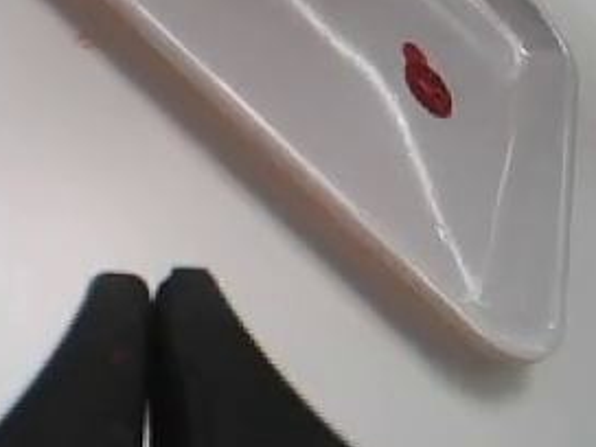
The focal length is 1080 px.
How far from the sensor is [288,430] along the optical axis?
0.088m

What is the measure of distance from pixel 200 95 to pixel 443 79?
12.1 centimetres

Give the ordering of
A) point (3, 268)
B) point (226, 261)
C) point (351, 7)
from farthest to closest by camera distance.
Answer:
point (351, 7) → point (226, 261) → point (3, 268)

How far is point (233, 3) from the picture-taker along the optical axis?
0.299m

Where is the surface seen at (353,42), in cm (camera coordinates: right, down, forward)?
(1.7, -5.6, 33.5)

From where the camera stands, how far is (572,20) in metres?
0.484

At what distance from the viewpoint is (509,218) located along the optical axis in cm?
34.1

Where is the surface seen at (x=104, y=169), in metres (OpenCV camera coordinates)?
(-0.041, -0.011, 0.229)

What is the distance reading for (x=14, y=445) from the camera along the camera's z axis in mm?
84

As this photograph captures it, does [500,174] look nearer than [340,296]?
No

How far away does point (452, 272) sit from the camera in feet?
0.998

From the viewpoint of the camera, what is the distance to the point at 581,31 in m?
0.484

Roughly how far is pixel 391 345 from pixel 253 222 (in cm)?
4.5

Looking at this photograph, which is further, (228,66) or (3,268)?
(228,66)

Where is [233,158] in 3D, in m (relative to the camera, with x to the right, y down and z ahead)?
(-0.016, -0.016, 0.264)

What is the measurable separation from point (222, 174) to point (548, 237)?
12.5 cm

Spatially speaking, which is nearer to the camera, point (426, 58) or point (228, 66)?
point (228, 66)

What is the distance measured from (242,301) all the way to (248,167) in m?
0.040

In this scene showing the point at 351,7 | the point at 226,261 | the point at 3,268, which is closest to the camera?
the point at 3,268

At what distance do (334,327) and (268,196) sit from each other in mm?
35

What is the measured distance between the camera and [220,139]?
0.867 feet

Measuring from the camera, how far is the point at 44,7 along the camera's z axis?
24.2 cm
